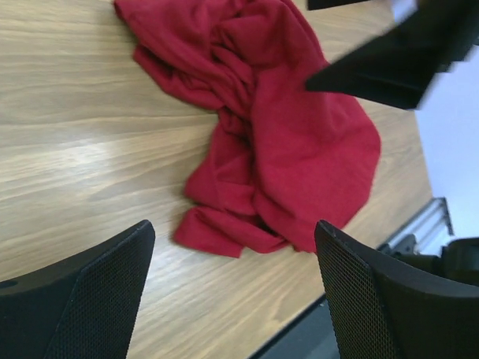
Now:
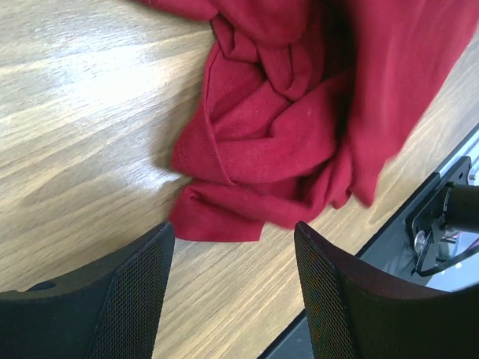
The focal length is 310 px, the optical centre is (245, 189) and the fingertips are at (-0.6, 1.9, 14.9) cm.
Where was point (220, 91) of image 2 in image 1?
[220, 150]
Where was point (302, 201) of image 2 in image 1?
[270, 232]
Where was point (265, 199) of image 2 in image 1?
[245, 224]
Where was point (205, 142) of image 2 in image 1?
[209, 178]
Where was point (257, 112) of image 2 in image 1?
[242, 167]
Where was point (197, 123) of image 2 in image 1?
[205, 165]
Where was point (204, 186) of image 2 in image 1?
[205, 208]
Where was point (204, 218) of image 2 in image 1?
[202, 233]
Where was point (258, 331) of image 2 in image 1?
[234, 345]
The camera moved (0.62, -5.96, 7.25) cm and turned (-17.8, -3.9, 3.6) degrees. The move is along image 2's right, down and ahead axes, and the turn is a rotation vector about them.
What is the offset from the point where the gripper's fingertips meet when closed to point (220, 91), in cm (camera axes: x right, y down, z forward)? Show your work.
Same point in image 1: (220, 150)
Lens distortion: small
Corrected for the turn = (220, 150) rotated by (17.8, 3.9, -3.6) degrees = (234, 46)
Disparity in y = 46 - 91 = -45 px
Pixels from centre = 46 - 189 = -143 px
Depth = (focal length * move down - pixels from centre * move ahead) / disparity = (310 * (-5.96) - (-143) * 7.25) / (-45) = (-1847.6 - (-1036.75)) / (-45) = -810.85 / (-45) = 18.0 cm
Right of the camera = (x - centre x) * depth / focal length = (220 - 245) * 18.0 / 310 = -1.5 cm
Down from the camera = (y - centre y) * depth / focal length = (91 - 189) * 18.0 / 310 = -5.7 cm
From the fingertips = (right, down, depth) - fingertips = (-1.5, -5.7, 18.0) - (-0.6, 1.9, 14.9) = (-0.9, -7.6, 3.1) cm
Between the fingers? no
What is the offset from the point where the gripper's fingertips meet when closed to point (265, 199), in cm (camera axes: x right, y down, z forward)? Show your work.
Same point in image 1: (245, 224)
Lens distortion: small
Corrected for the turn = (245, 224) rotated by (17.8, 3.9, -3.6) degrees = (266, 126)
Disparity in y = 126 - 199 = -73 px
Pixels from centre = 126 - 189 = -63 px
Depth = (focal length * move down - pixels from centre * move ahead) / disparity = (310 * (-5.96) - (-63) * 7.25) / (-73) = (-1847.6 - (-456.75)) / (-73) = -1390.85 / (-73) = 19.1 cm
Right of the camera = (x - centre x) * depth / focal length = (265 - 245) * 19.1 / 310 = 1.2 cm
Down from the camera = (y - centre y) * depth / focal length = (199 - 189) * 19.1 / 310 = 0.6 cm
From the fingertips = (right, down, depth) - fingertips = (1.2, 0.6, 19.1) - (-0.6, 1.9, 14.9) = (1.8, -1.3, 4.2) cm
Between the fingers? no
